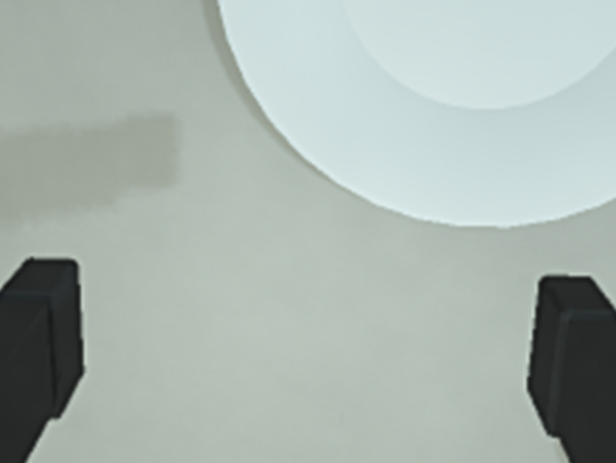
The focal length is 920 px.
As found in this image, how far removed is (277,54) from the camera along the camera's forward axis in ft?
0.991

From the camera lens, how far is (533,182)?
30.8cm

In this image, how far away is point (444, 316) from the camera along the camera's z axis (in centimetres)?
34.4

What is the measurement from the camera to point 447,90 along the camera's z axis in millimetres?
309

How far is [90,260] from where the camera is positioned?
1.159 feet

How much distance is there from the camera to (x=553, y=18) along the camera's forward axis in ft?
0.972
